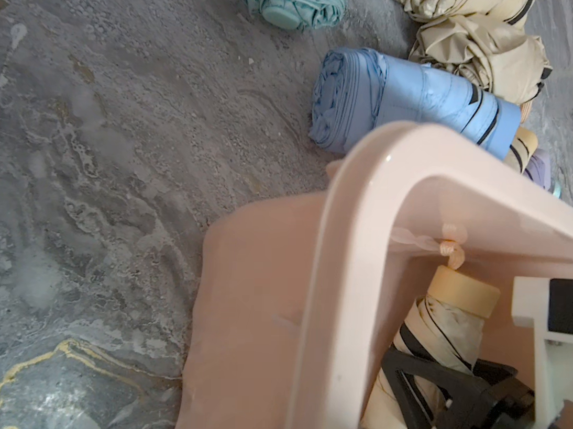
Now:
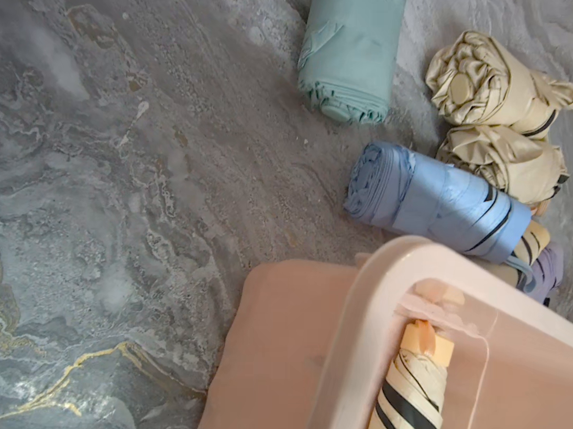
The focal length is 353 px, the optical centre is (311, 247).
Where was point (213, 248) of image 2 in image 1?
[158, 209]
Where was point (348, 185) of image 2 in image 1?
[311, 111]
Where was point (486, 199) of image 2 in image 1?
[471, 100]
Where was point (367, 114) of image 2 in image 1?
[320, 11]
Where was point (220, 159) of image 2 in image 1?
[143, 95]
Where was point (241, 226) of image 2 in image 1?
[189, 177]
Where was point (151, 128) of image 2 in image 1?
[37, 61]
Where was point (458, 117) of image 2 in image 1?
[428, 9]
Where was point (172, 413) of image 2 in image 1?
[146, 409]
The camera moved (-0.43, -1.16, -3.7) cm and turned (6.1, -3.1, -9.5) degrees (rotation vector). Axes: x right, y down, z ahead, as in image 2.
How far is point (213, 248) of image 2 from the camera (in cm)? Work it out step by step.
In image 1: (158, 209)
Lens distortion: small
Without the rotation = (158, 209) rotated by (-6.1, 3.1, 9.5) degrees = (186, 225)
Disparity in x = 186 − 213 = -27 px
Pixels from centre = 186 − 311 = -125 px
Depth = (focal length × move right − pixels from centre × move ahead) ÷ disparity = (353 × (-0.43) − (-125) × (-3.7)) ÷ (-27) = (-151.79 − 462.5) ÷ (-27) = -614.29 ÷ (-27) = 22.8 cm
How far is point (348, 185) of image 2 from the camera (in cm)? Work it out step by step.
In image 1: (311, 111)
Lens distortion: small, but non-square pixels can throw off triangulation
Depth ≈ 28.0 cm
